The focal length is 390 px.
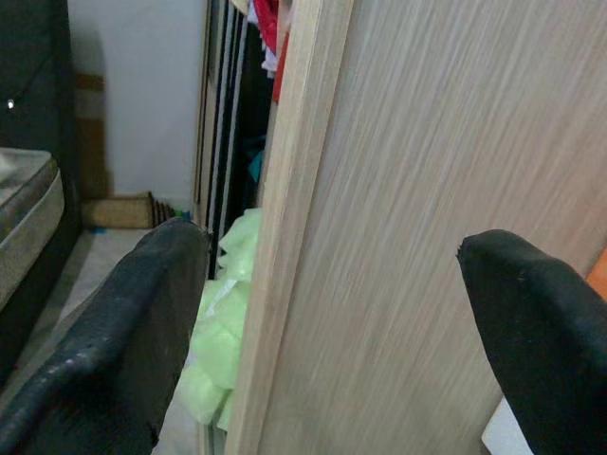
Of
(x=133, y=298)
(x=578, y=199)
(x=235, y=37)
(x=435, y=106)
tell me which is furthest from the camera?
(x=235, y=37)

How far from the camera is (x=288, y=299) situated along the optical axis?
9.86 inches

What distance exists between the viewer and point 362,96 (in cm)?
19.7

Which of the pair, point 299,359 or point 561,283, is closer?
point 561,283

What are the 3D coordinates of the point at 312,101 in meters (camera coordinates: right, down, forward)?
(0.005, -0.061, 0.192)

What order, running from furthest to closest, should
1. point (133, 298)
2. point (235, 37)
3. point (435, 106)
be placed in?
point (235, 37), point (435, 106), point (133, 298)

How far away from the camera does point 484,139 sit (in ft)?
0.739

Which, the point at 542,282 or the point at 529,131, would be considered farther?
the point at 529,131

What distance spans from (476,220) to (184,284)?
0.724ft

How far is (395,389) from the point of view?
31.3 cm

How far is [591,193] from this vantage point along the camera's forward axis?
0.859 ft

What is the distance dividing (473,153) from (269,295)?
151mm

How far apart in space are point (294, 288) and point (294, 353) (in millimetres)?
57

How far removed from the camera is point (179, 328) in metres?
0.078

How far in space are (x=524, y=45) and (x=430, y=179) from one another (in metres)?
0.084

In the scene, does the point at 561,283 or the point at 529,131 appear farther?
the point at 529,131

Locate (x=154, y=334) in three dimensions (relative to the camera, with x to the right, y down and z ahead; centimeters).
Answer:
(-2.5, 1.8, 6.5)

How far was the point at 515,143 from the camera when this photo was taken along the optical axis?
9.09 inches

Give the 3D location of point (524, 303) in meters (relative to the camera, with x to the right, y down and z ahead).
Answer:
(0.042, 0.015, 0.073)

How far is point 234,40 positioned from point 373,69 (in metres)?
0.831

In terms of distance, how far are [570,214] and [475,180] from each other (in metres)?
0.087

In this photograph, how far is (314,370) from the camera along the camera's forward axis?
0.937 feet

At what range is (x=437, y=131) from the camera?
0.709 feet
